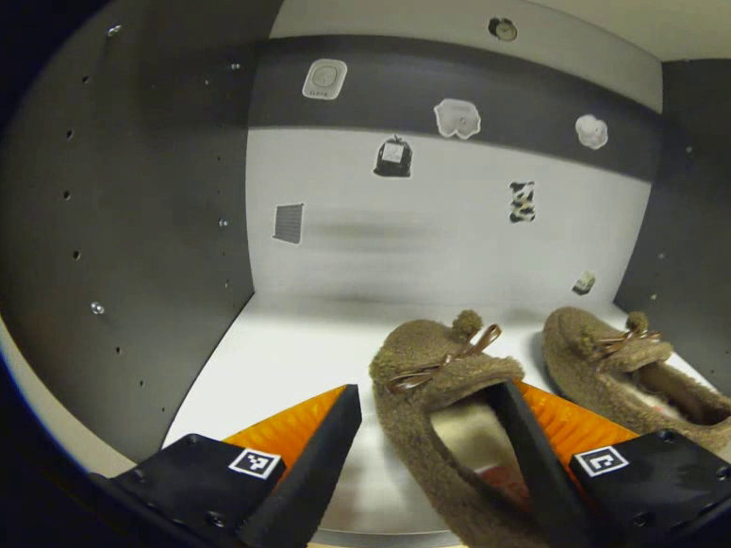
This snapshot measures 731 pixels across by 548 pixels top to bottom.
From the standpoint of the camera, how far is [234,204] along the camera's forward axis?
283 mm

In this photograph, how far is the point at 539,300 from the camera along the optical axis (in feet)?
1.200

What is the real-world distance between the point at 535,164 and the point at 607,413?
0.278 m

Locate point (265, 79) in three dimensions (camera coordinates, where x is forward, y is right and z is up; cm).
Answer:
(23.5, -11.5, 21.5)

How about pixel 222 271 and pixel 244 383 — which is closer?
pixel 244 383

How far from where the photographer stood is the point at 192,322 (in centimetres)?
21.8

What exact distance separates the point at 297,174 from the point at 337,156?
0.048 m

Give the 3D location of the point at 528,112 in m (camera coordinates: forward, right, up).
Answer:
(0.231, 0.157, 0.186)

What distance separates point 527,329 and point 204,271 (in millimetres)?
348

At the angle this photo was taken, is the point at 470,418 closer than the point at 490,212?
Yes

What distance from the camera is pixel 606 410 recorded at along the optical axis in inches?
5.12

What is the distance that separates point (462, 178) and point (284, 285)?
254mm

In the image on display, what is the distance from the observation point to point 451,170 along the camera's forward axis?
27.8cm

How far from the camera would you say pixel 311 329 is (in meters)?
0.310

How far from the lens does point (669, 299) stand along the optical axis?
0.228 meters

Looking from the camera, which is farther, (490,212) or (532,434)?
(490,212)

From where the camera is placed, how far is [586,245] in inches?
12.26
